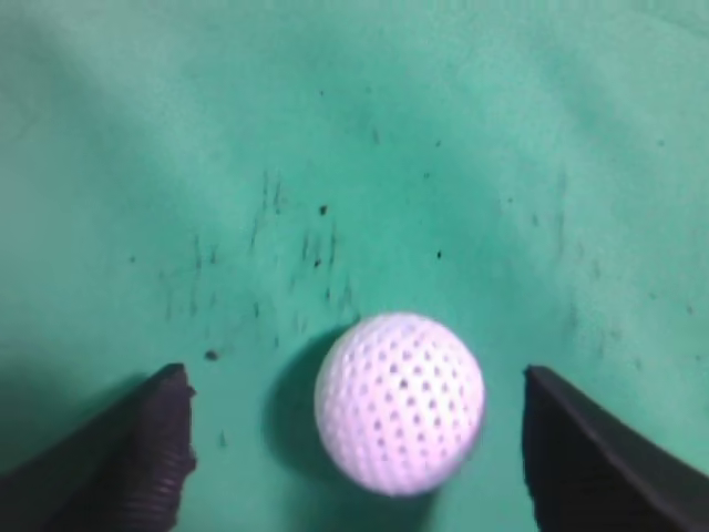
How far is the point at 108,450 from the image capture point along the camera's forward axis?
3.34 inches

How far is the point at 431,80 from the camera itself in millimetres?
158

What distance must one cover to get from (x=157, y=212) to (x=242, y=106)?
0.126 ft

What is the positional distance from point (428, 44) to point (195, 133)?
2.82 inches

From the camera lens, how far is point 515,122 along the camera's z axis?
0.523 ft

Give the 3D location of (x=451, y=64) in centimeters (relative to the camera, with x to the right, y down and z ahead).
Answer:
(2.7, -5.3, 15.8)

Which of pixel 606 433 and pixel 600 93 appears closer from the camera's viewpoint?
pixel 606 433

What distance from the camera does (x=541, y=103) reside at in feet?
0.53

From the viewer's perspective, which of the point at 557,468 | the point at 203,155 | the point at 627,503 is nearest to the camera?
the point at 627,503

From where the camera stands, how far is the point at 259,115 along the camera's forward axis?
15.6 cm

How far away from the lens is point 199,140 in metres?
0.15

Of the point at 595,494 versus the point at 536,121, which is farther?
the point at 536,121

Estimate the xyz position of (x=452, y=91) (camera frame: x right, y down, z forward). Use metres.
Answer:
(0.028, -0.045, 0.158)

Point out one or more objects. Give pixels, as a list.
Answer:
- ball [399, 401]

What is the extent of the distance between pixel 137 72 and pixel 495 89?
102mm

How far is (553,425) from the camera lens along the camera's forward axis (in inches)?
3.46

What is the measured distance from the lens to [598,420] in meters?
0.08

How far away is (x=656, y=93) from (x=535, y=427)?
0.391 feet
